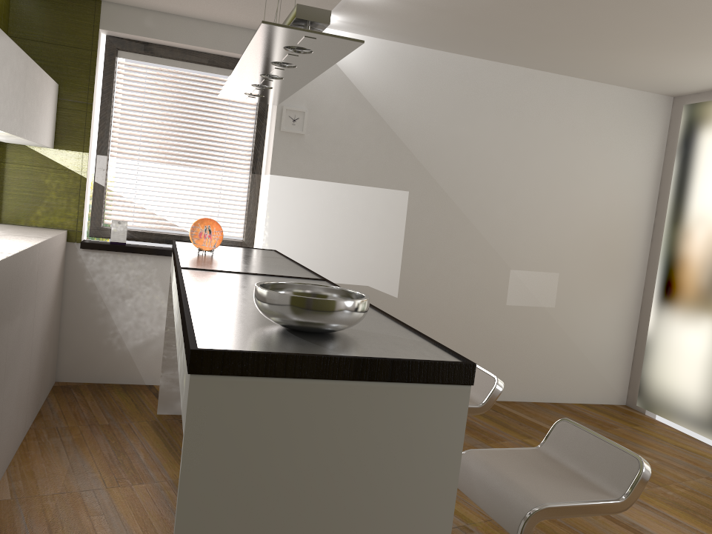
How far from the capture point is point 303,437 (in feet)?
4.80

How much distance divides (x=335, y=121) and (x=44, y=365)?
260 centimetres

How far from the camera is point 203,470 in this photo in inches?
55.5

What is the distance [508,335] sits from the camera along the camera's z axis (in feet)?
18.1

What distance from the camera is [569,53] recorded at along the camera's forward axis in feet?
15.5

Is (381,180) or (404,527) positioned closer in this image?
(404,527)

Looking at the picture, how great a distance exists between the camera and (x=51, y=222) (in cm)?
454

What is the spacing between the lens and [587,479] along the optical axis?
1974mm

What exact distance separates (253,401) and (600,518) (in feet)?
9.01

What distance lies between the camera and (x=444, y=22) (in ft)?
14.2

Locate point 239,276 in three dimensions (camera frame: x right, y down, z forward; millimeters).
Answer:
(-484, 40, 2730)

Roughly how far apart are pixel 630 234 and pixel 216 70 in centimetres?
373

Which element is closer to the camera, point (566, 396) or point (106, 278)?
point (106, 278)

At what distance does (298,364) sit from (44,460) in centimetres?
256

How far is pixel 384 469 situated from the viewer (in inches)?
60.2

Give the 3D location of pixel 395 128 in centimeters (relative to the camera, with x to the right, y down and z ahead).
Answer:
(30, -106, 503)

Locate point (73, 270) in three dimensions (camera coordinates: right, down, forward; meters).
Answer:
(-1.99, 0.03, 4.62)

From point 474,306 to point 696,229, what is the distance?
1.88 meters

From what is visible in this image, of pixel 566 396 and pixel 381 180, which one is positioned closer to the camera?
pixel 381 180

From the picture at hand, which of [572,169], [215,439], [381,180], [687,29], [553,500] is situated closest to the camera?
[215,439]

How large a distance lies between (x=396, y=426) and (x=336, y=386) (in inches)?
7.0

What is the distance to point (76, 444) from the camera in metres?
3.63

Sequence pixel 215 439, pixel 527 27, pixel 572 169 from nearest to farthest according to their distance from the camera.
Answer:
pixel 215 439
pixel 527 27
pixel 572 169
